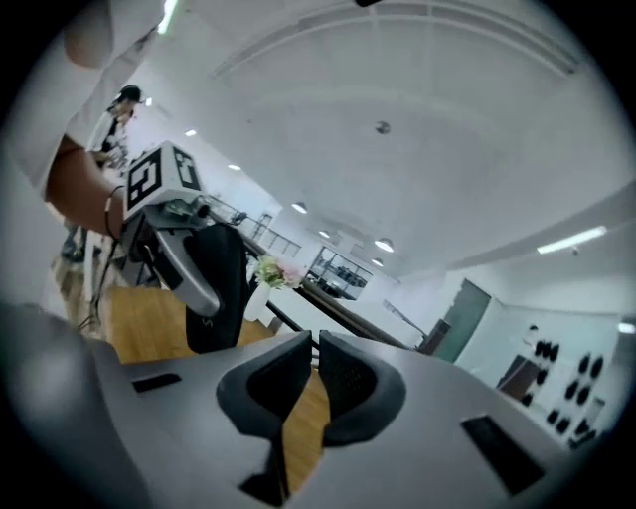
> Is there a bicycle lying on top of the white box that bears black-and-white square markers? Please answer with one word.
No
> Which is farther out, the surface at column 254, row 294 or the spot at column 219, row 289?
The surface at column 254, row 294.
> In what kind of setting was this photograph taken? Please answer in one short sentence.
It was taken in a large indoor room with a white ceiling and ceiling lights.
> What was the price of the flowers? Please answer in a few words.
The photograph cannot show that.
